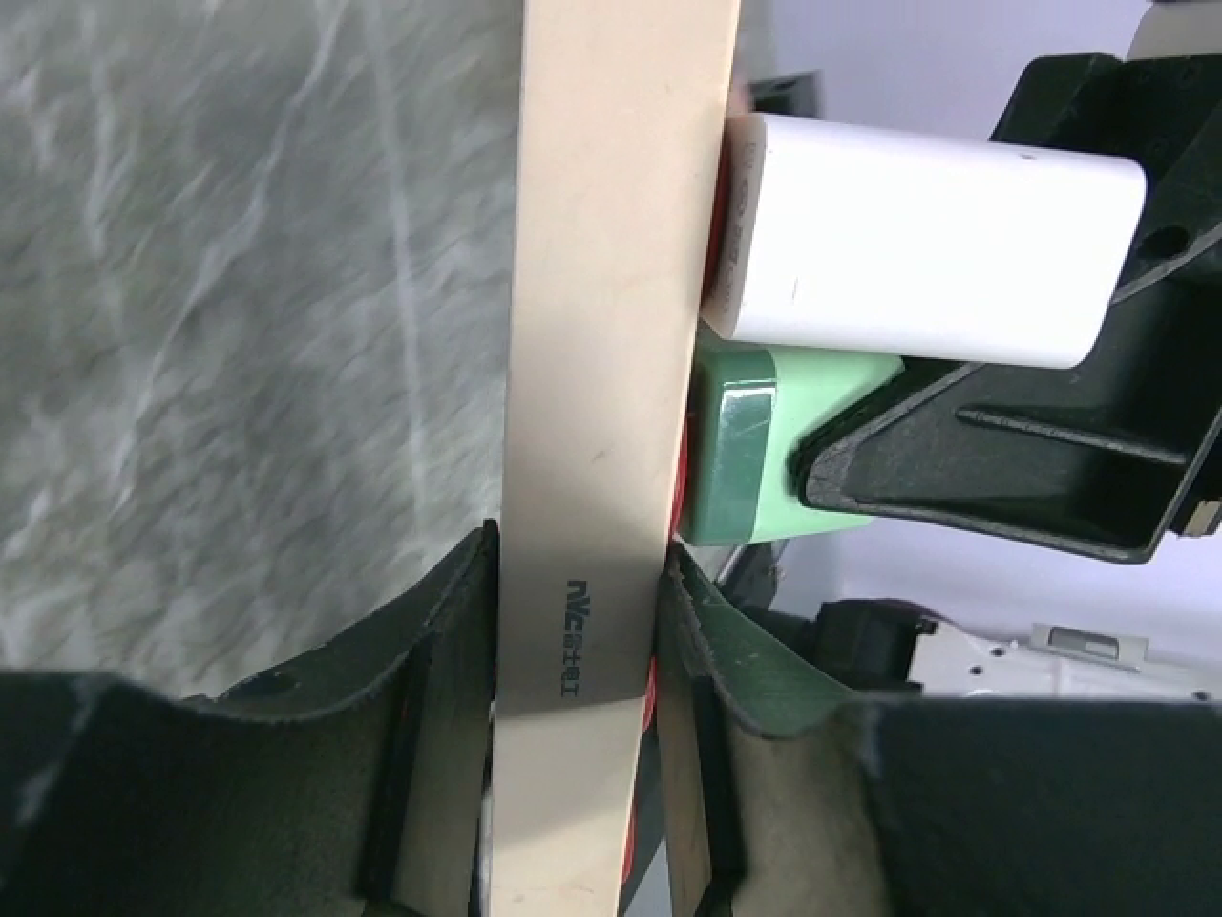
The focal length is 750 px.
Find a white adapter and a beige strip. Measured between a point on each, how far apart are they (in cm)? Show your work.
White adapter: at (875, 239), depth ~ 10.6 cm
Beige strip: at (625, 77), depth ~ 9.8 cm
Difference across the image ~ 4.1 cm
Depth difference = 10.6 - 9.8 = 0.8 cm
Distance = sqrt(difference across the image**2 + depth difference**2) = sqrt(4.1**2 + 0.8**2) = 4.2 cm
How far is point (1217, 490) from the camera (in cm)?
15.8
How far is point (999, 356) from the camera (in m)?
0.120
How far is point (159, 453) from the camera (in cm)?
21.9
